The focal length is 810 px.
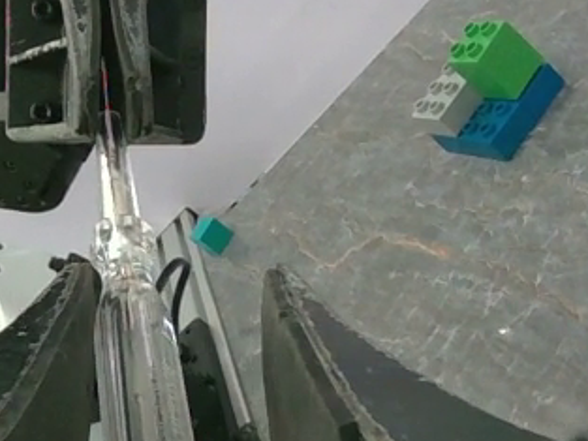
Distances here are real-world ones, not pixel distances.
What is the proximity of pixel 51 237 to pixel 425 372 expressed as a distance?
49.4cm

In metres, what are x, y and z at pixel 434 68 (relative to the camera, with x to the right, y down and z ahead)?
(0.109, -0.121, 0.660)

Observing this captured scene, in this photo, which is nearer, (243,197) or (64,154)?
(64,154)

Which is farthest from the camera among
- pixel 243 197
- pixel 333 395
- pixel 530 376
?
pixel 243 197

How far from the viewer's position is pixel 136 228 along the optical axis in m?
0.154

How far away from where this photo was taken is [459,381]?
0.438 metres

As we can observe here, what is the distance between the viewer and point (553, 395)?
0.394 metres

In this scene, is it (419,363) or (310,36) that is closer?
(419,363)

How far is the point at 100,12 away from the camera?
186 mm

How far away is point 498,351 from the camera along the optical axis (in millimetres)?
432

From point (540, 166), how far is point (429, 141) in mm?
113

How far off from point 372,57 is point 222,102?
15.8 centimetres

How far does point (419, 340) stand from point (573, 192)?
11.7cm

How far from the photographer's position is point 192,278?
0.735 meters

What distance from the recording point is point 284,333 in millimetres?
111

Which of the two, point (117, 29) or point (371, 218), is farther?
point (371, 218)

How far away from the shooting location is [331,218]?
2.080 ft

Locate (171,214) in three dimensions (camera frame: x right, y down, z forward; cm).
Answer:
(-13.2, -0.6, 85.6)

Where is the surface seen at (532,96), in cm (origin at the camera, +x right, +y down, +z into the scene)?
(14.5, -7.7, 52.0)

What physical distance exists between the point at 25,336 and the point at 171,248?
2.357 feet

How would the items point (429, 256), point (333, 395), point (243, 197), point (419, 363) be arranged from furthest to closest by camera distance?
point (243, 197) → point (429, 256) → point (419, 363) → point (333, 395)

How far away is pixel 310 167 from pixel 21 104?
49.1cm

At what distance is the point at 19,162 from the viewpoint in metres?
0.354
